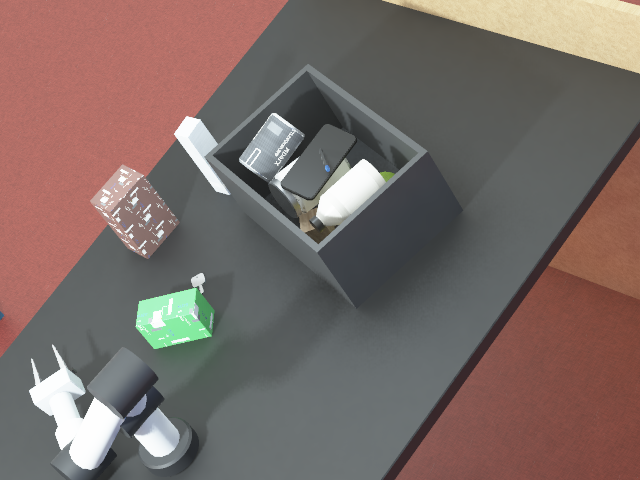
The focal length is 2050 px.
In this image, the depth of the surface at (123, 373) is roughly 3.3 m.
From the lens, the surface at (497, 199) is about 3.6 m away.
The box at (135, 211) sits 3.8 m from the camera.
The bottle at (347, 195) appears at a camera distance of 3.6 m.
The estimated depth of the surface at (347, 251) from the camera is 3.5 m.
Relative to the camera, the phone at (312, 165) sits at a depth of 3.7 m.
